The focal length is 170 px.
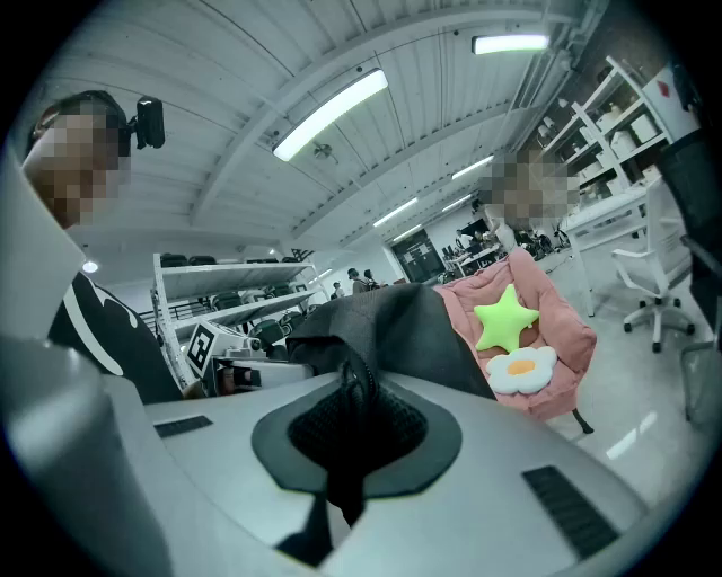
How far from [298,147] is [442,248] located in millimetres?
5584

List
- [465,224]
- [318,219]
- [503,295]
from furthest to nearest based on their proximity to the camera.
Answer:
[465,224] → [318,219] → [503,295]

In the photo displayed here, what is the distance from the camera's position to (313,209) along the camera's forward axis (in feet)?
9.93

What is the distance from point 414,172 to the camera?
3246 millimetres

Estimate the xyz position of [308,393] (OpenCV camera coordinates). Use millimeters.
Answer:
(-26, 51, 72)

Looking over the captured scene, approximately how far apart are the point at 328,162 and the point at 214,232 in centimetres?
203.6

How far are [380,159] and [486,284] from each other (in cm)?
271.7

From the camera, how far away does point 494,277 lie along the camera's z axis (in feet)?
2.91

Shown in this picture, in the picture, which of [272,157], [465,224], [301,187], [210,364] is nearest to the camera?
[210,364]

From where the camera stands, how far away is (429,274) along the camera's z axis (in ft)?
18.82

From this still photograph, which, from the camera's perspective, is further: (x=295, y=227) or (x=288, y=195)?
(x=295, y=227)

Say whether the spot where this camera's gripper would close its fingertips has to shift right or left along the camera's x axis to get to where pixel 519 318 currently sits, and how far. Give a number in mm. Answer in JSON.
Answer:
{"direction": "right", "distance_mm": 829}

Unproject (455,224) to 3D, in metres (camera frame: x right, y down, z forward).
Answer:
(3.390, -2.282, 5.535)

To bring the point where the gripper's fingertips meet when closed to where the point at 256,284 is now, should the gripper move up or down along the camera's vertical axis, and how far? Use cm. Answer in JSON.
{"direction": "up", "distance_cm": 9.5}

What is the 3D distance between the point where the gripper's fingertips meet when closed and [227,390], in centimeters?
18.7

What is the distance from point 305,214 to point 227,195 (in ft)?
5.02

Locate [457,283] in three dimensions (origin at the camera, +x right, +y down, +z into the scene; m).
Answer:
(0.650, -0.028, 1.069)

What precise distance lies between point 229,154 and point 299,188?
4.269 feet

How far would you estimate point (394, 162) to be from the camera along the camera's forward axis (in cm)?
249.8

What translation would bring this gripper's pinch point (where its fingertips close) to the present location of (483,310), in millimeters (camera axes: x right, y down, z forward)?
(698, 78, 739)

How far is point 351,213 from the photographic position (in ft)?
12.64

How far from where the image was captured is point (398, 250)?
5858 millimetres

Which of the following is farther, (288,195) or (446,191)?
(446,191)

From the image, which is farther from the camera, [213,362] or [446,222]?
[446,222]

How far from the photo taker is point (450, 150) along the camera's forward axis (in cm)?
280.4

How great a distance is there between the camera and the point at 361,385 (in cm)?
9.6

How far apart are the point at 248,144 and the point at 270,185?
0.90 meters
